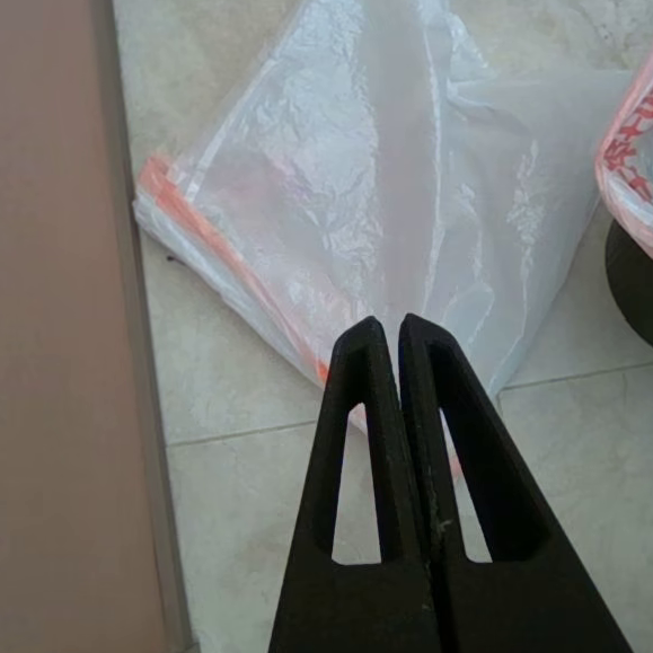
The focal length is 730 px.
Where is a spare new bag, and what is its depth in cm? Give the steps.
Position in the image: (378, 185)
Opposite edges: (245, 91), (564, 281)
Span in the image = sqrt((564 - 245)^2 + (281 - 91)^2) = 371 px
Actual span ≈ 33.8 cm
Distance = focal length * actual span / span in the image = 730 * 33.8 / 371 = 66.5 cm
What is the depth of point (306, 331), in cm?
64.4
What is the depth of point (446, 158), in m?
0.657
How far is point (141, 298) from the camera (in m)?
0.666
